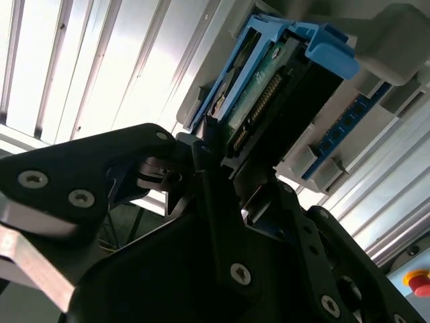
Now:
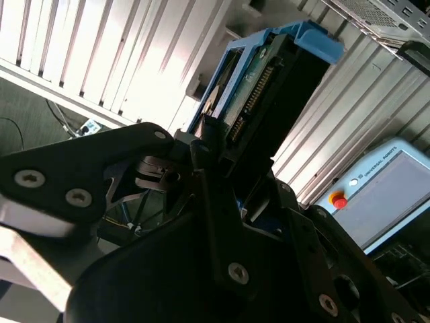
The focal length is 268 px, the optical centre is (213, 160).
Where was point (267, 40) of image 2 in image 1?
moved
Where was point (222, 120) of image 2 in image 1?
moved
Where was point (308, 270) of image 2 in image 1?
on the gripper
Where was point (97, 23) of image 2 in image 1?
out of view
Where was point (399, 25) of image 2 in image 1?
out of view
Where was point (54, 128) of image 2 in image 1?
hidden
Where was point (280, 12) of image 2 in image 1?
out of view
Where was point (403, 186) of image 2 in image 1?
out of view
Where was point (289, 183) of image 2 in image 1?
hidden
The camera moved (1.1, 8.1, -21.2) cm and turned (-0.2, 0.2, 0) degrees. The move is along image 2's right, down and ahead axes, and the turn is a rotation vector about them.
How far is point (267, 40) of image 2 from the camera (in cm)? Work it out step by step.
In image 1: it moved, so can't triangulate
Estimated depth ≈ 13.1 cm
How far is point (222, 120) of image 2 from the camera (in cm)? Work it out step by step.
In image 1: it moved, so can't triangulate
Estimated depth ≈ 15.0 cm
